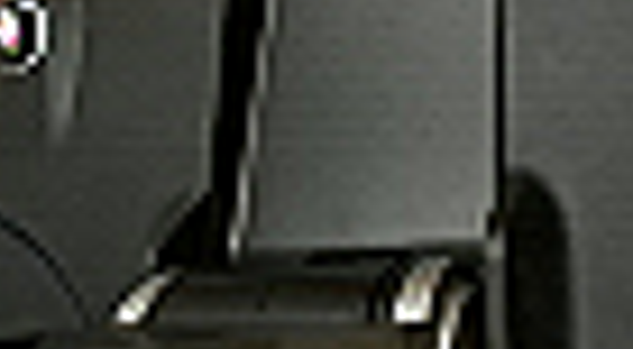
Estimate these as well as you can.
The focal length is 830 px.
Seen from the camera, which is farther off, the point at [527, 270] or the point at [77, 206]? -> The point at [77, 206].
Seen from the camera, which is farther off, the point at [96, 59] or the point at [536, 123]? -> The point at [96, 59].
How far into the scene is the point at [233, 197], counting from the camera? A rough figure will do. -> 547 millimeters.
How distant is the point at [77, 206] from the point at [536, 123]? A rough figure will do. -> 323 millimeters.
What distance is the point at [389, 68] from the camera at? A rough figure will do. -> 530 millimeters.
